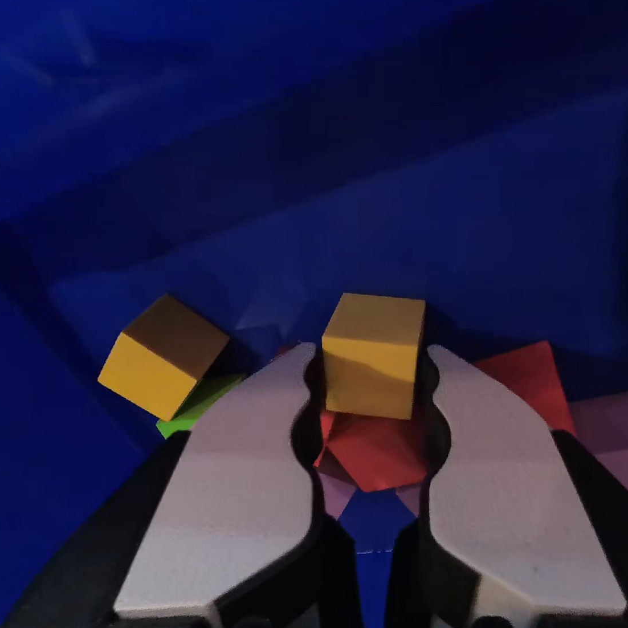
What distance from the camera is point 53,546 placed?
170 mm

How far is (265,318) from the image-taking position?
157 millimetres

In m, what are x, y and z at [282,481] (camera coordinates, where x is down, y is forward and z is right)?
(0.031, 0.079, -0.005)

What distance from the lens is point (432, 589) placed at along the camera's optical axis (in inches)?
2.65

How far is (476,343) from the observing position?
138 mm

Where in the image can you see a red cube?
[375,453]

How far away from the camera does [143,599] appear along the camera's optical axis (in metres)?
0.061

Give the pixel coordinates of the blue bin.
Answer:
[242,74]

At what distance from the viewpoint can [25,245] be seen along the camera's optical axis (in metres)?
0.170

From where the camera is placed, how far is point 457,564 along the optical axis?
60 millimetres

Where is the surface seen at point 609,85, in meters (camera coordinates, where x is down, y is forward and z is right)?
(-0.049, 0.101, 0.066)

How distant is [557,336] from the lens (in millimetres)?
130
